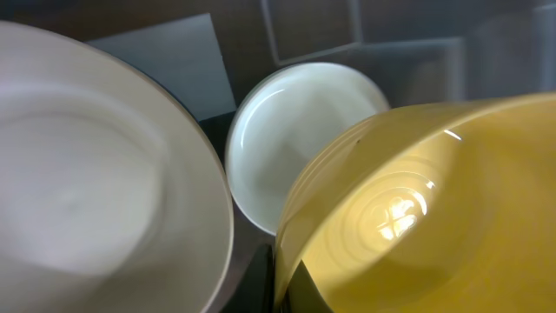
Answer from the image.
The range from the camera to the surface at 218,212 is 17.1 centimeters.
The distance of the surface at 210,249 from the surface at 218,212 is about 2.7 centimeters.
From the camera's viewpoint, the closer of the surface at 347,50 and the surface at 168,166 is the surface at 168,166.
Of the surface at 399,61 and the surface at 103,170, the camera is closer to the surface at 103,170.
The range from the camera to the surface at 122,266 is 20.4 centimeters.
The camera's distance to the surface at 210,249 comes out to 17.9 centimeters.
